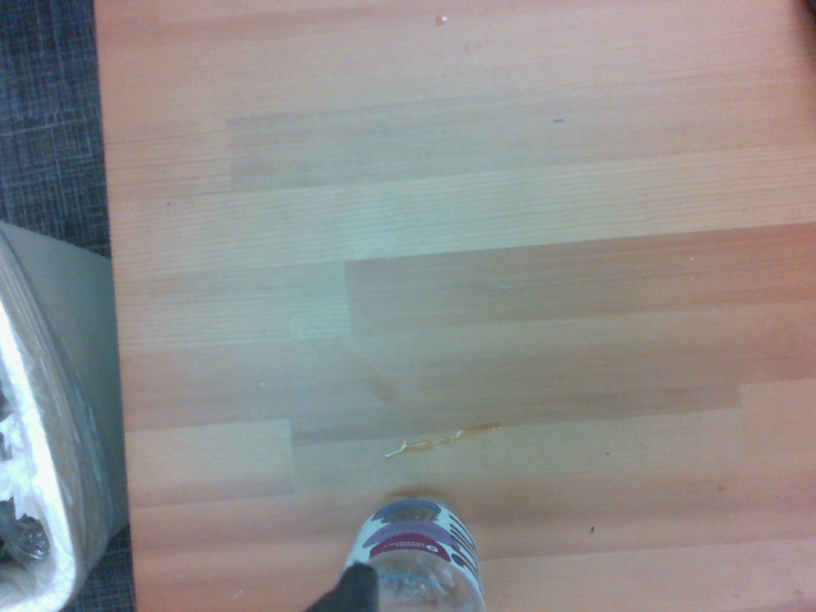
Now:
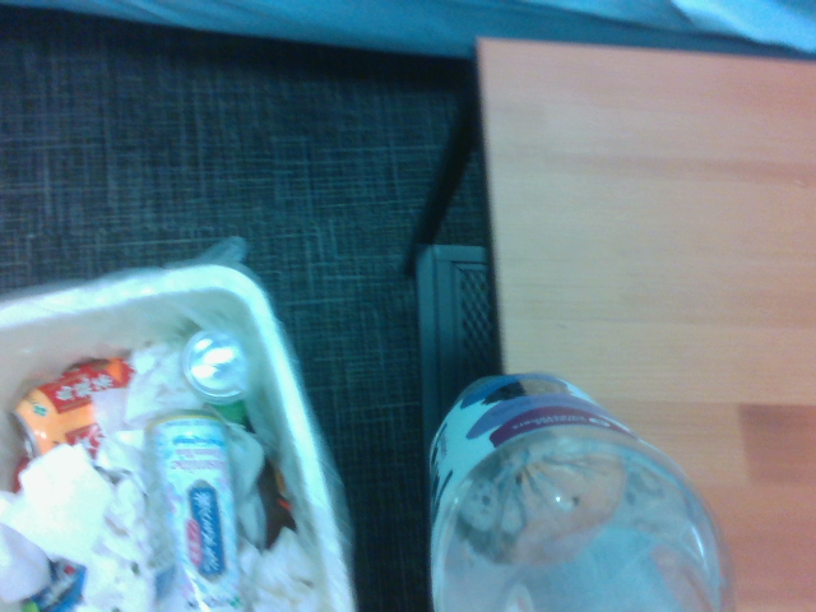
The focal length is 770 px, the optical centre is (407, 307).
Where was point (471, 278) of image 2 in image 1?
hidden
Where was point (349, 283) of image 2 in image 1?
hidden
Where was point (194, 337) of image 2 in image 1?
out of view
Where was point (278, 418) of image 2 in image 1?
out of view
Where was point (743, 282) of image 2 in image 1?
[369, 139]
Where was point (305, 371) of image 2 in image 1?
hidden
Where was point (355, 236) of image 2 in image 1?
hidden
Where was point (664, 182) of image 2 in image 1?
[281, 37]
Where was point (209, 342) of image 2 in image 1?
out of view
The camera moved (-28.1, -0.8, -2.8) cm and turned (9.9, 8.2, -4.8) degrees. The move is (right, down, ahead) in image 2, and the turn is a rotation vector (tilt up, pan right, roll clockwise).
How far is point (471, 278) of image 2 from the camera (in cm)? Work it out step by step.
Match in image 1: hidden, so can't triangulate
Depth ≈ 81.6 cm
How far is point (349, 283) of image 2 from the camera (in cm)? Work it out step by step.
Match in image 1: hidden, so can't triangulate
Depth ≈ 93.9 cm
